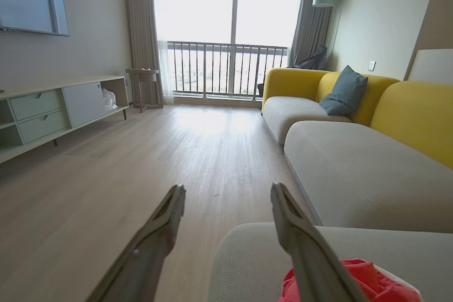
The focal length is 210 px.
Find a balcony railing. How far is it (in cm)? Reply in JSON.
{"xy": [216, 68], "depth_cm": 326.7}
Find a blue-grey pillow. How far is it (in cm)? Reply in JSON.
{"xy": [341, 101], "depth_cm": 152.7}
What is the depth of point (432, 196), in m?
0.618
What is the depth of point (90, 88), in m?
1.797
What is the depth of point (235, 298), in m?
0.354
